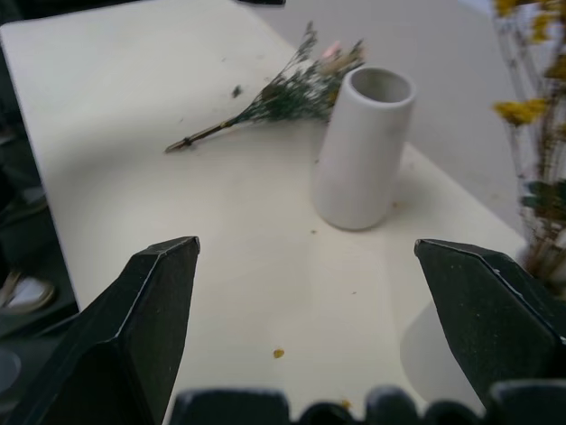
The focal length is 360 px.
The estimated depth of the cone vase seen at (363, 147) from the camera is 0.300 m.
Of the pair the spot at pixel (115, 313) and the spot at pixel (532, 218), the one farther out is the spot at pixel (532, 218).
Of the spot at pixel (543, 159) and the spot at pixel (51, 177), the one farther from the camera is the spot at pixel (51, 177).
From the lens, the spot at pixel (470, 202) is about 0.397 m away.
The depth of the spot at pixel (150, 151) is 0.412 m.
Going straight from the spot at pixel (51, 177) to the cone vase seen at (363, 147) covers 0.322 m.
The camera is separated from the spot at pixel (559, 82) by 0.148 m.
